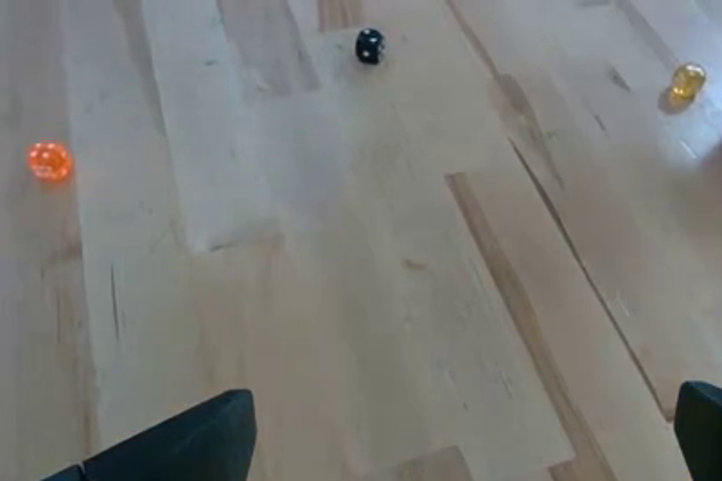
Query: Estimate the sideways and vertical offset of the small black die at (x=369, y=42) from the gripper's line of sight.
Result: 4.2 centimeters left, then 8.8 centimeters up
Query: What is the forward (approach-axis) distance from the jaw tips to the small black die at (x=369, y=42)?
Result: 27.3 centimeters
